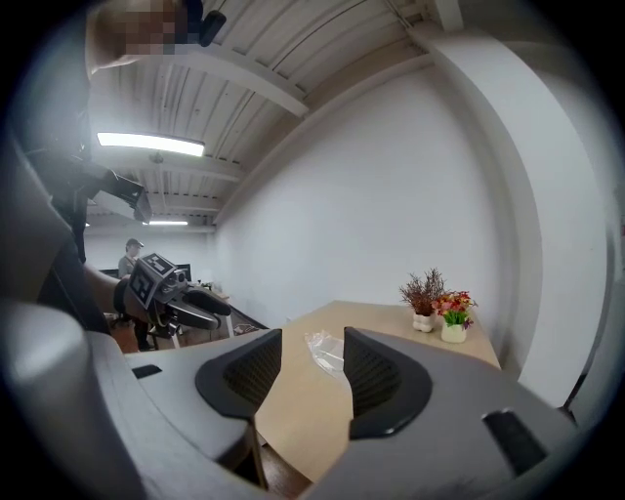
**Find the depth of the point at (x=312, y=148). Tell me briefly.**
Depth: 143.3 centimetres.

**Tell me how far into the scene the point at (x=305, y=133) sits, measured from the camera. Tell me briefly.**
Its depth is about 151.1 centimetres.

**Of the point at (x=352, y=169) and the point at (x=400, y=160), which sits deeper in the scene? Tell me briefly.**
Looks like the point at (x=352, y=169).

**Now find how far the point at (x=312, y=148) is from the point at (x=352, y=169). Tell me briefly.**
Just about 62.0 centimetres.

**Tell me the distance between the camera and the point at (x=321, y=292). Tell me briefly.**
About 138.6 centimetres from the camera.

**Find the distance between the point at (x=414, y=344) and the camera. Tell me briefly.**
Around 6.5 centimetres.

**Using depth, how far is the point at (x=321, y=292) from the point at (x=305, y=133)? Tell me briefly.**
Just about 184.5 centimetres.

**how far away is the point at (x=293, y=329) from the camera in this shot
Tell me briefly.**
About 76.2 centimetres.

